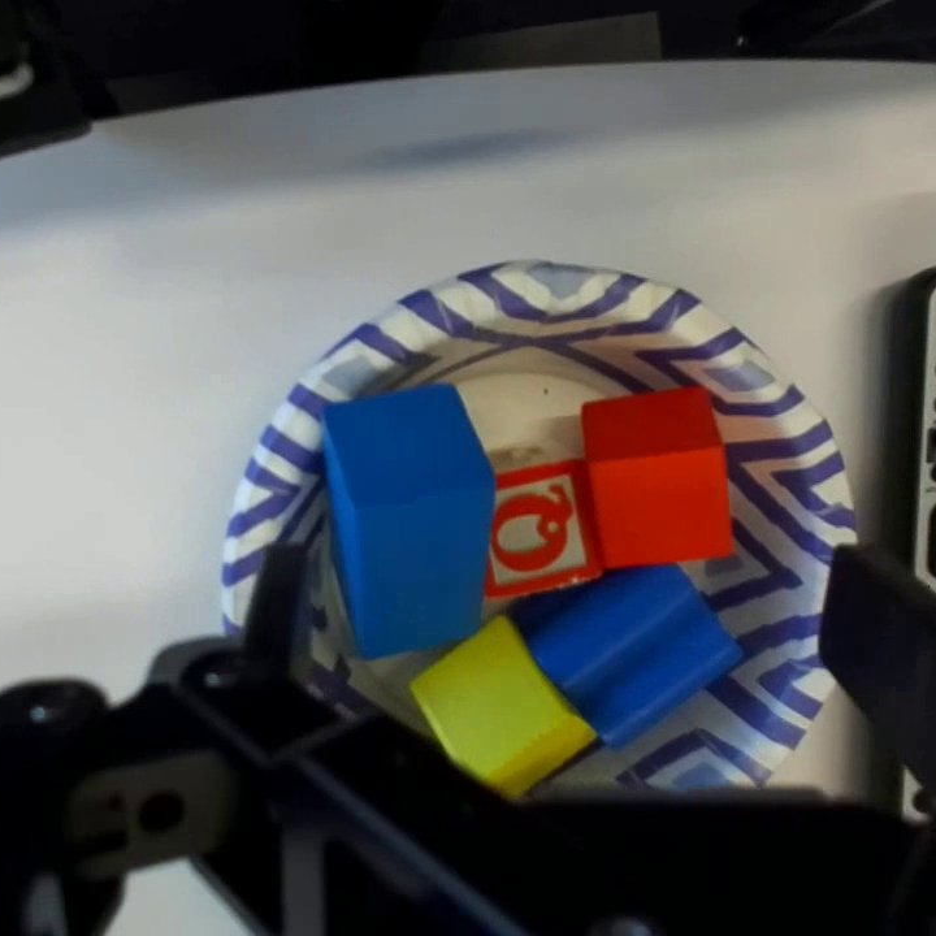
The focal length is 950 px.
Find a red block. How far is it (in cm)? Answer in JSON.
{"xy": [657, 486], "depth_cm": 23.3}
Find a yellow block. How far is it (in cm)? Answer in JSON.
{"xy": [499, 703], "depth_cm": 23.8}
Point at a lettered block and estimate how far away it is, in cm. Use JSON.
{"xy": [538, 527], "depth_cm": 24.0}
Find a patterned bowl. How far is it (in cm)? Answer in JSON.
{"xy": [564, 289], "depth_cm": 22.5}
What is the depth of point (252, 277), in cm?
24.2
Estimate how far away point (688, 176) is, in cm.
24.9
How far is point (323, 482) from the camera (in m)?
0.235
